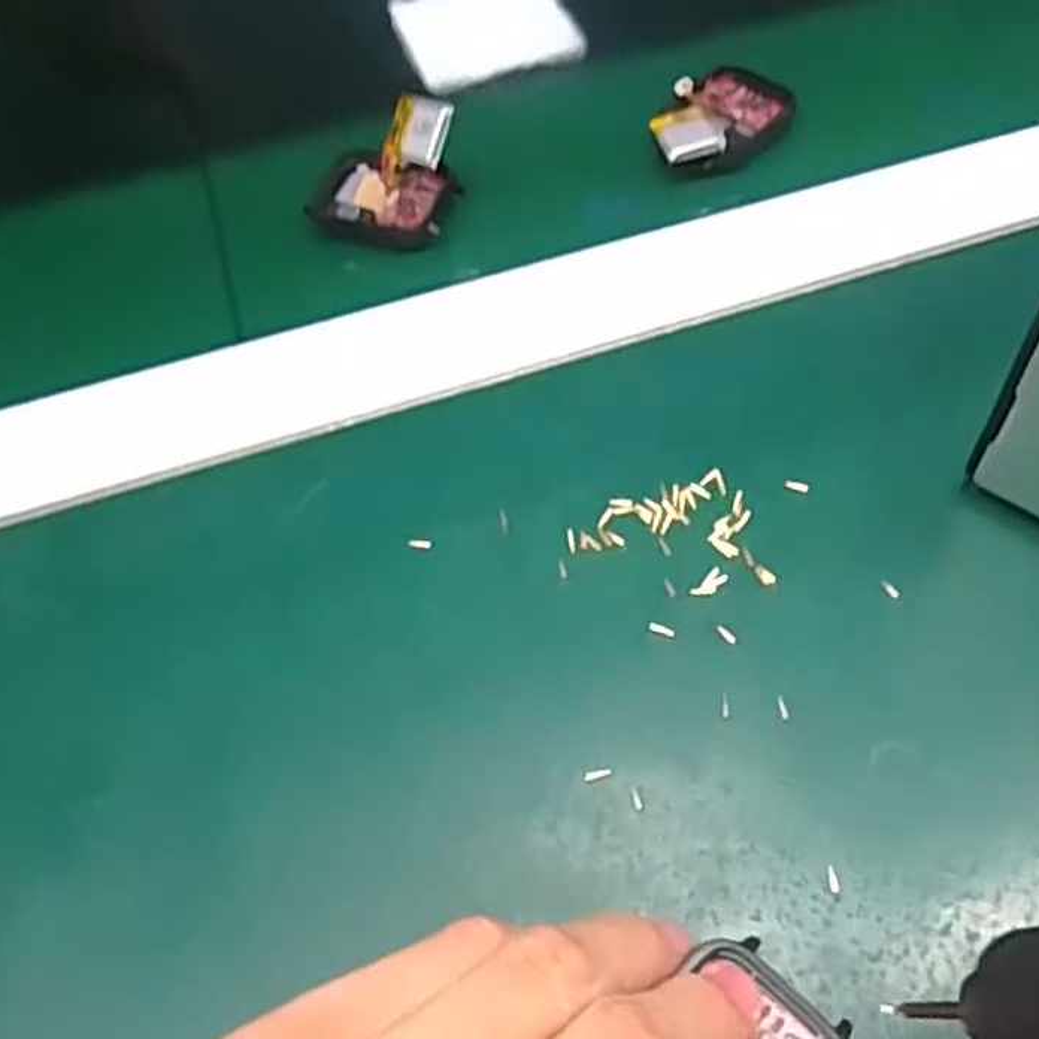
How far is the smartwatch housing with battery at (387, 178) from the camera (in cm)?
32.5
